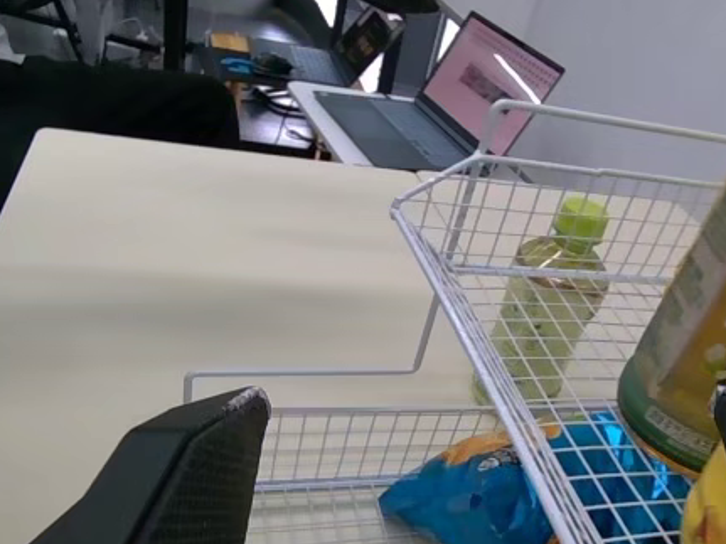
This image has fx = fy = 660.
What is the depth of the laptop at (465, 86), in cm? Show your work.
Actual size ≈ 35.5 cm
Edges: (356, 144), (535, 50)
Apparent size = √((535 - 356)² + (144 - 50)²) = 202 px
Depth = focal length · actual size / apparent size = 660 · 35.5 / 202 = 116.0 cm
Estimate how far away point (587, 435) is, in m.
0.286
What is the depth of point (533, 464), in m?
0.165
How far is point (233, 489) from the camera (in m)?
0.085
